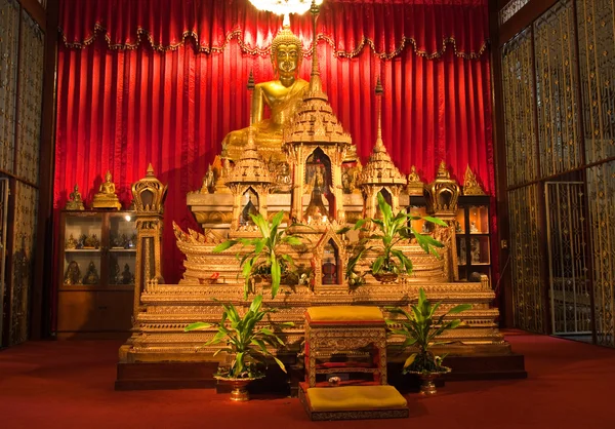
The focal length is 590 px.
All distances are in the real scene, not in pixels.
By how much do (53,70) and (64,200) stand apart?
1.70 m

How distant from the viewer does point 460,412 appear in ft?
11.1

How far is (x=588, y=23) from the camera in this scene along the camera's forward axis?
20.3 ft

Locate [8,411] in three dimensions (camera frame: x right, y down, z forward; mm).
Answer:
(-1754, 1152, 3438)

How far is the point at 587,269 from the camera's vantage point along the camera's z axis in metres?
6.41

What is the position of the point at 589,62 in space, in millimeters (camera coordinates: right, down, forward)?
(2982, -1607, 6184)

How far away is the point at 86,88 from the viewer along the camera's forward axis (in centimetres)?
779

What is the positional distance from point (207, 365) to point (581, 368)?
2968mm

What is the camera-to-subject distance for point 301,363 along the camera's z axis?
402cm

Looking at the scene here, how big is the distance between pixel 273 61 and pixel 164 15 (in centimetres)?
169

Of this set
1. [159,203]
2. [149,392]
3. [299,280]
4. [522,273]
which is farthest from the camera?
[522,273]

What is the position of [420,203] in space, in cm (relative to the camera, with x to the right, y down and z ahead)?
(149, -14, 771)

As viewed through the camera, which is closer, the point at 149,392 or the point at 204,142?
the point at 149,392

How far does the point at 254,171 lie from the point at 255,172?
14 mm

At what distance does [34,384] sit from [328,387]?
2209 mm

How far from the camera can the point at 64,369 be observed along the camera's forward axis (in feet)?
16.0

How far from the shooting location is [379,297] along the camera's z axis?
176 inches

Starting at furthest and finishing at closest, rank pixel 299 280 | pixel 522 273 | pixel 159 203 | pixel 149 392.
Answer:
pixel 522 273
pixel 159 203
pixel 299 280
pixel 149 392

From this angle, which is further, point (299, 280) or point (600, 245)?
point (600, 245)

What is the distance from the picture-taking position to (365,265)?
16.2 feet

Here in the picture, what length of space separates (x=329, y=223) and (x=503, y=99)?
173 inches

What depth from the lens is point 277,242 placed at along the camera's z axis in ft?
14.7

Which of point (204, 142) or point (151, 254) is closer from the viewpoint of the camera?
point (151, 254)
